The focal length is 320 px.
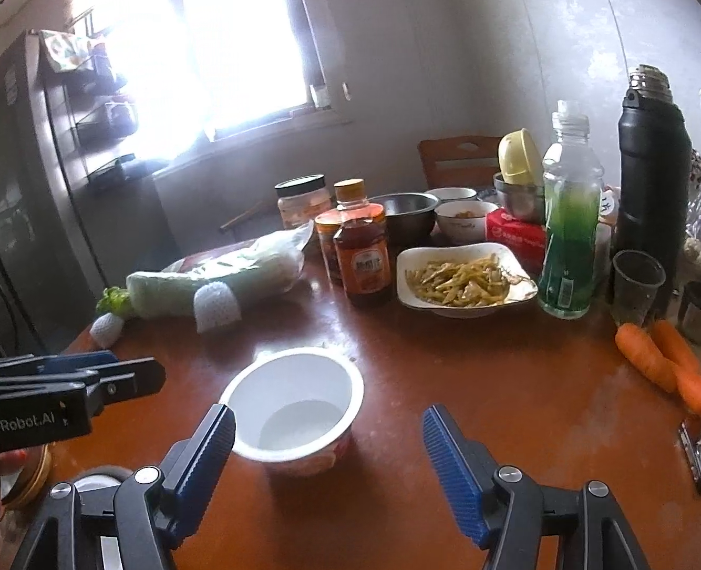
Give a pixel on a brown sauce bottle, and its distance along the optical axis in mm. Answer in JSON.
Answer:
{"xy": [362, 248], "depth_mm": 371}

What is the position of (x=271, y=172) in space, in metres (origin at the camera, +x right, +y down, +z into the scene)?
(-0.338, -0.499, 1.339)

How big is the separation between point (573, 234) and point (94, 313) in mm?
1197

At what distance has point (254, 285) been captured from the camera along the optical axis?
16.58 inches

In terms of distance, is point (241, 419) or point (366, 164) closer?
point (241, 419)

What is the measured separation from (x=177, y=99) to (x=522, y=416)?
1.694 meters

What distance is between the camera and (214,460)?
0.278ft

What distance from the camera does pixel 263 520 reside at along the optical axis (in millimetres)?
178

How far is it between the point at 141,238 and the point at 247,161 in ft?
1.830

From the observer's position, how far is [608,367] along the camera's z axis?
236 mm

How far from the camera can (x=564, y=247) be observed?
0.282 m

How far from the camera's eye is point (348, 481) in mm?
201

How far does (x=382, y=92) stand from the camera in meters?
1.216

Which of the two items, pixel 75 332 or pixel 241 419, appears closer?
pixel 241 419

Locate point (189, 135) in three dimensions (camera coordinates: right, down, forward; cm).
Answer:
(-71.5, -70.5, 124.3)

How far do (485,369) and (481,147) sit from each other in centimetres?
114.7

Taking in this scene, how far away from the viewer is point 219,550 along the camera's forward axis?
15.4 centimetres

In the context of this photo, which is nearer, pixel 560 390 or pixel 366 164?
pixel 560 390

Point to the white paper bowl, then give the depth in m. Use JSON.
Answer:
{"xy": [294, 400], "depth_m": 0.268}
